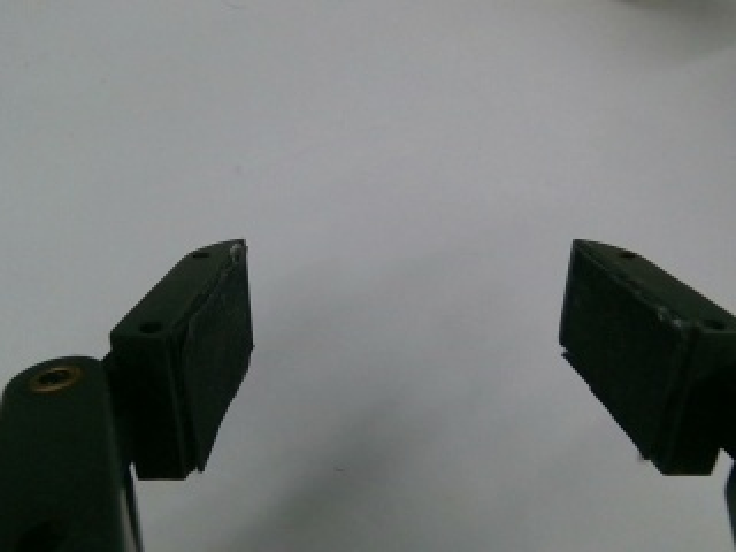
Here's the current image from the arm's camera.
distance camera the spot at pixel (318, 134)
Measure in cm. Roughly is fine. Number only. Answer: 20
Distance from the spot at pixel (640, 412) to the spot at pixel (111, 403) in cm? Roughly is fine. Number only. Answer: 8
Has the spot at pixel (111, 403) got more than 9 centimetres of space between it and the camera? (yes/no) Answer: No
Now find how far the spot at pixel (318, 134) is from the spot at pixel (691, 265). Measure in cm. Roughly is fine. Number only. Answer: 15
